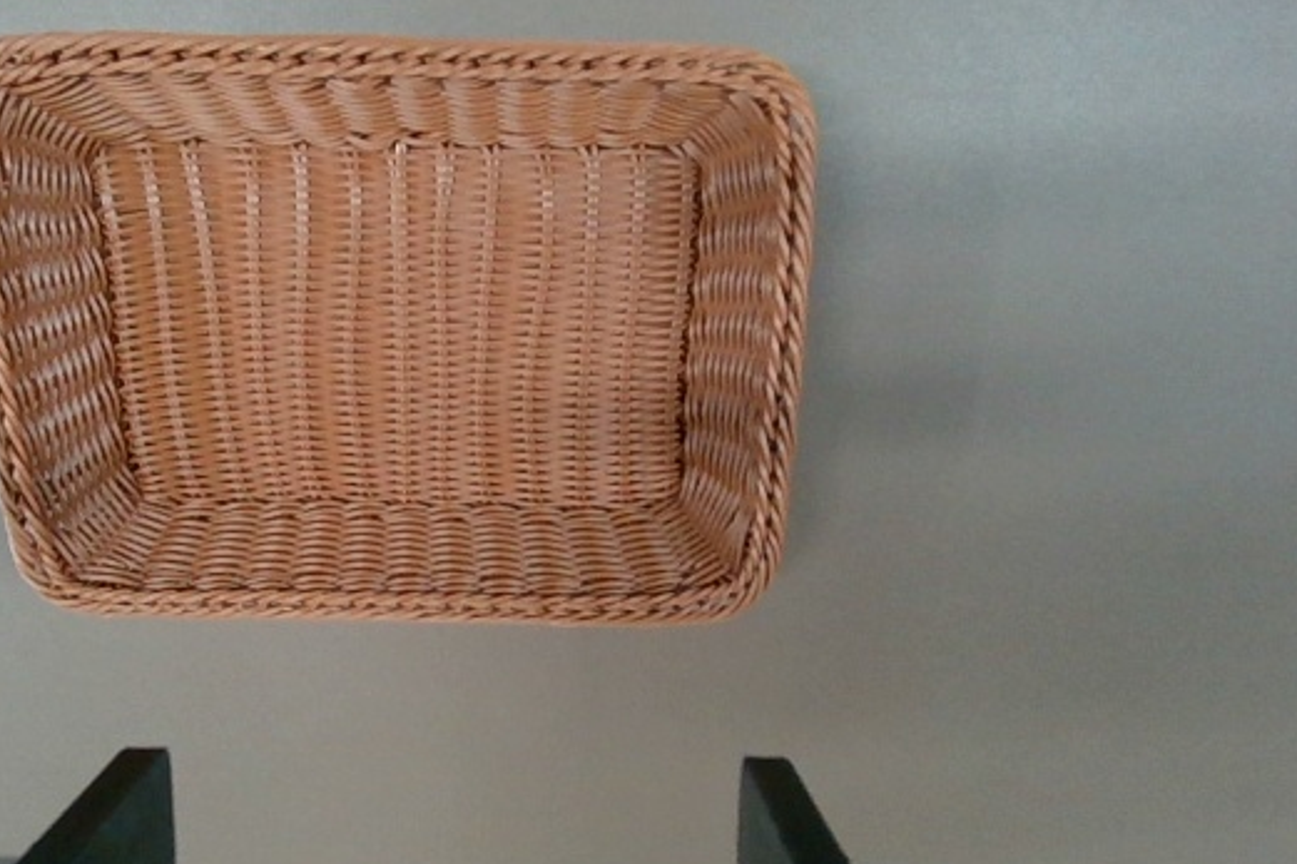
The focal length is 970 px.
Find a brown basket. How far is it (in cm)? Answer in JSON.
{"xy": [389, 58], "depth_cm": 37.0}
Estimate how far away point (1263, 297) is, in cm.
46.4
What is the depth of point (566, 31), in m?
0.427
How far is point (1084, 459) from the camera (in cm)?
48.7
